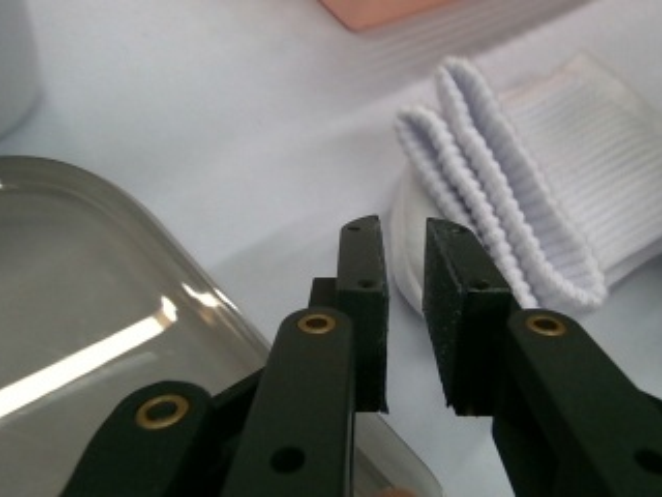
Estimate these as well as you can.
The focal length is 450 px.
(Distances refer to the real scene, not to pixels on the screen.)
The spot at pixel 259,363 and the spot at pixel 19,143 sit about 8.9 centimeters from each other.
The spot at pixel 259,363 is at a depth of 11.2 centimeters.
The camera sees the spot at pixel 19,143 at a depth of 12.7 centimeters.
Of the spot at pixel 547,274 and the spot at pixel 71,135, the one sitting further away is the spot at pixel 71,135.
